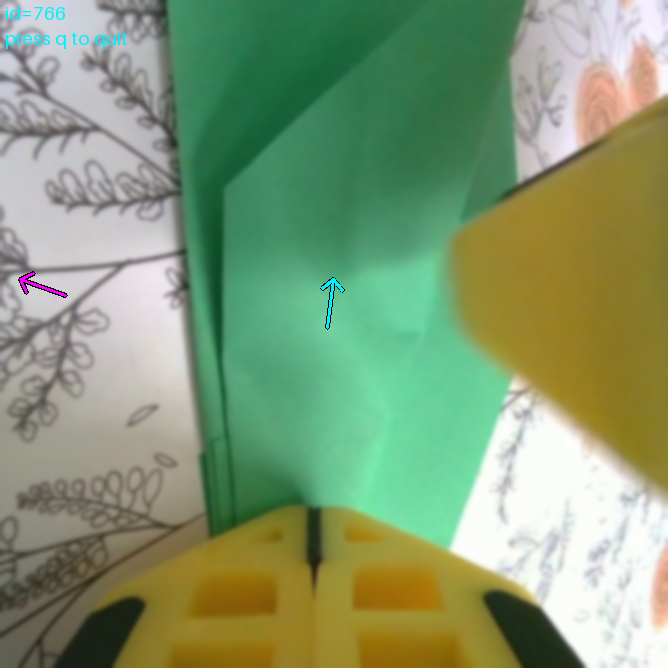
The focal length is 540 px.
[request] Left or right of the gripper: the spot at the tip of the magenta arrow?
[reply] left
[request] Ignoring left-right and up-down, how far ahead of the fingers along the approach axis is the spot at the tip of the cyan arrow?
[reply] 18 millimetres
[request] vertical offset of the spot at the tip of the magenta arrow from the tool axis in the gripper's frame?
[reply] up by 49 millimetres
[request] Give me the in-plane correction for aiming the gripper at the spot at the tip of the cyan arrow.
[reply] right by 3 millimetres and up by 40 millimetres
